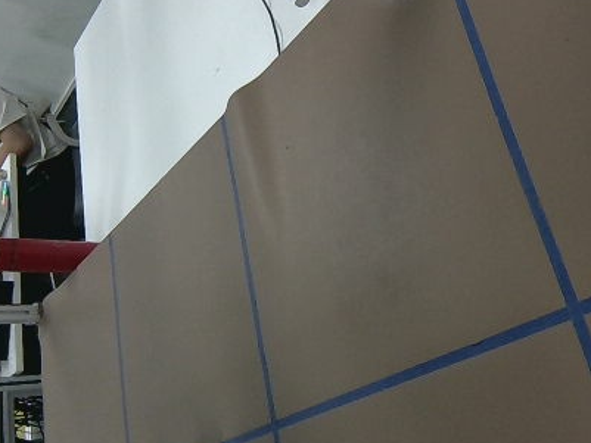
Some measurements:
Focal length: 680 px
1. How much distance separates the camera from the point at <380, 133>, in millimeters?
The camera is 644 mm from the point at <380, 133>.
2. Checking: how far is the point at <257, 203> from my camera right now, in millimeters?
Close to 816 mm.
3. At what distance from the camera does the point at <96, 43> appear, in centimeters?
164.5 cm, roughly.
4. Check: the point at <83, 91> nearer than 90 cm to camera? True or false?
False.
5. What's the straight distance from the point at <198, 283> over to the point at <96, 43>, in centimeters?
roughly 94.3 cm
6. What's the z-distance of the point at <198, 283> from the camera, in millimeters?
Close to 925 mm.
